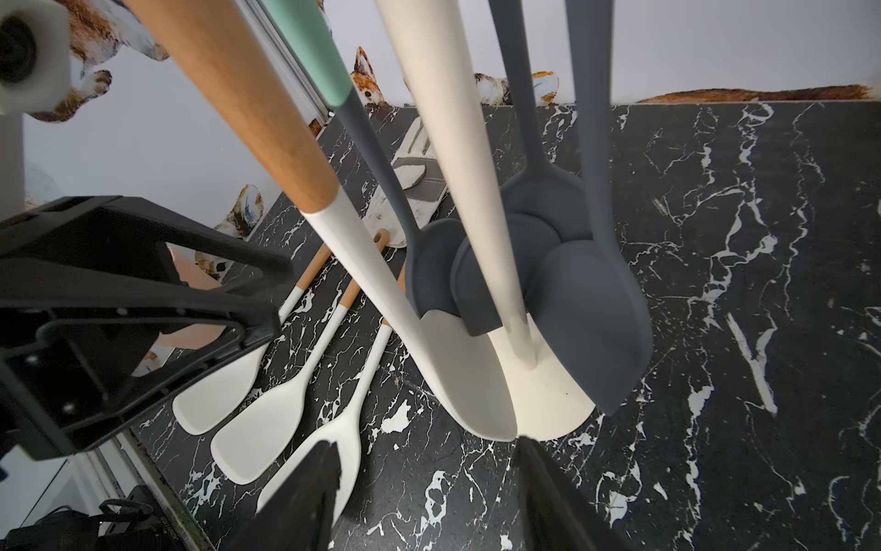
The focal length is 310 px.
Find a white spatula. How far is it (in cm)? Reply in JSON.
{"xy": [249, 442], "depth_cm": 37.1}
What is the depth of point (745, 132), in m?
0.35
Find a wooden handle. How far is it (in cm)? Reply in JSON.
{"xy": [200, 29], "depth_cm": 5.4}
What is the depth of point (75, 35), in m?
0.43
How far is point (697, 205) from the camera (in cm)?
33.6
